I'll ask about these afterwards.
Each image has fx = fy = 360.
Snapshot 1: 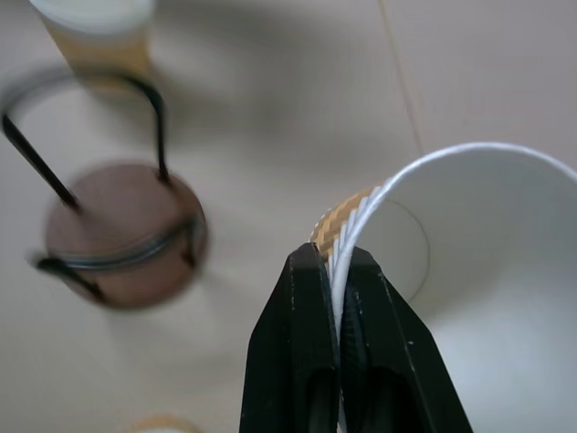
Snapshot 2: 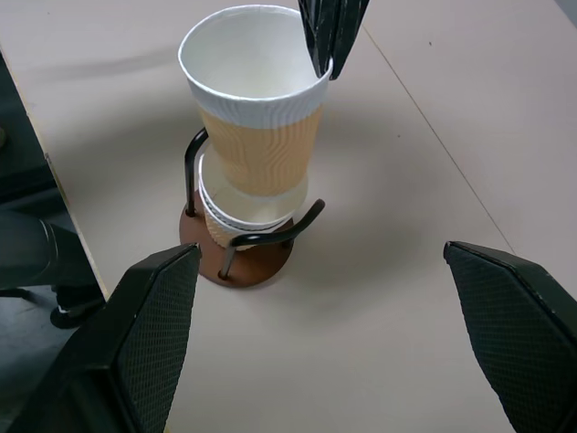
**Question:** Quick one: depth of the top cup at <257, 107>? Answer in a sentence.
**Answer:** Seen from the camera, the top cup at <257, 107> lies at a depth of 15.0 centimetres.

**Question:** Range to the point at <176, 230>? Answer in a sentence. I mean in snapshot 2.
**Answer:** The depth at the point at <176, 230> is 32.4 centimetres.

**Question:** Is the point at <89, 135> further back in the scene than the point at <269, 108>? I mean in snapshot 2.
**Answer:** Yes

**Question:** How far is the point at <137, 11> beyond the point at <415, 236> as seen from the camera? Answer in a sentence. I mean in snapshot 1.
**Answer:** Measured from the camera, the point at <137, 11> sits behind the point at <415, 236> by 7.8 centimetres.

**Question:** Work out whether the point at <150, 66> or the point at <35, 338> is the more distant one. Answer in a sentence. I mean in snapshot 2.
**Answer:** In terms of distance to the camera, between the point at <150, 66> and the point at <35, 338> the larger belongs to the point at <35, 338>.

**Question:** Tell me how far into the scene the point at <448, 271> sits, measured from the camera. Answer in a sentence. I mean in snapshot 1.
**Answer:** The point at <448, 271> has a depth from the camera of 14.0 centimetres.

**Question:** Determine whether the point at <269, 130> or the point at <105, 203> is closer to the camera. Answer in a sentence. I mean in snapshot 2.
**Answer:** Of the two, the point at <269, 130> and the point at <105, 203>, the one nearest the camera is the point at <269, 130>.

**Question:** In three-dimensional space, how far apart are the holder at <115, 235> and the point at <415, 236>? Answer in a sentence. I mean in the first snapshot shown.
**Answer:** The distance from the holder at <115, 235> to the point at <415, 236> is 20.1 centimetres.

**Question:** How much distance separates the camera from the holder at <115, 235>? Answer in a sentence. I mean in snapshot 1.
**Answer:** The holder at <115, 235> sits 24.9 centimetres from the camera.

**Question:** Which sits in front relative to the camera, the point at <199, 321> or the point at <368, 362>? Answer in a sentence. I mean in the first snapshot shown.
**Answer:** For the point at <199, 321> versus the point at <368, 362>, closer to the camera is the point at <368, 362>.

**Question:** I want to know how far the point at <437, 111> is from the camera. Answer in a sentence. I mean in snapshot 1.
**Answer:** The camera sees the point at <437, 111> at a depth of 39.6 centimetres.

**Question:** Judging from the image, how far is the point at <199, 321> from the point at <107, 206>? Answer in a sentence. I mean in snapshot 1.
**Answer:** In the real scene, the point at <199, 321> and the point at <107, 206> are separated by 10.4 centimetres, point to point.

